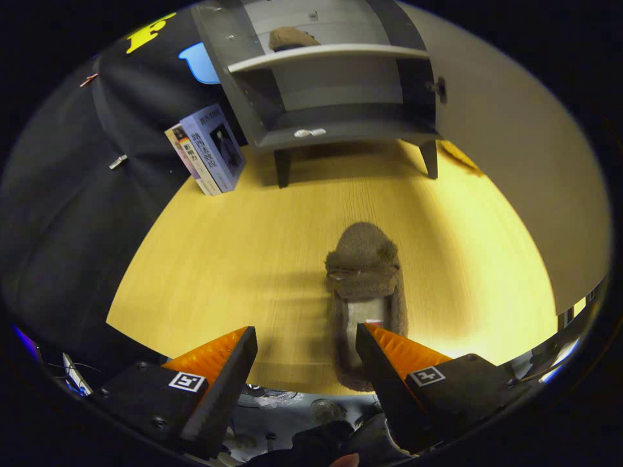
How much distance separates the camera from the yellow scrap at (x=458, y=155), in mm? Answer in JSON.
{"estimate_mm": 383}
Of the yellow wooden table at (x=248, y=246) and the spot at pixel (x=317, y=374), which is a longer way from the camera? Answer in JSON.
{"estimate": "yellow wooden table at (x=248, y=246)"}
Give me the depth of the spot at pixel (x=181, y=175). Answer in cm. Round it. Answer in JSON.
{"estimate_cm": 75}
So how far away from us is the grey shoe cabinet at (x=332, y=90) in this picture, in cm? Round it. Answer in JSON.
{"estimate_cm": 43}
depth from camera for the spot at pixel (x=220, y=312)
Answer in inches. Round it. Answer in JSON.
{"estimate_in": 10}
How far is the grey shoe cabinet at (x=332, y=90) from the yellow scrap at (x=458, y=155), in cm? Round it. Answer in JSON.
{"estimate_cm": 36}
